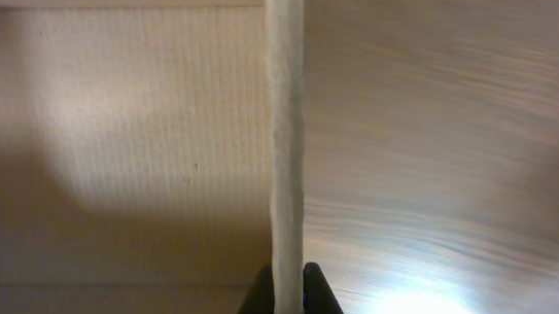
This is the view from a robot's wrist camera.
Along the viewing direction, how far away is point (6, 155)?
188 millimeters.
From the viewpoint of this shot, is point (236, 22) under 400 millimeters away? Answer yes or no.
Yes.
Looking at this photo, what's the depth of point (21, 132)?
186 millimeters.
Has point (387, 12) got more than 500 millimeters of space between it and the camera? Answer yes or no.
No.
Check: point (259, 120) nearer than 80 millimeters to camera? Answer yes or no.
No.
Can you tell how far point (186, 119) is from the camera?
183 millimeters.
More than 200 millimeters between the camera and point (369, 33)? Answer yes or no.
Yes.
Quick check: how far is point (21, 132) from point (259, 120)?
130 millimeters.
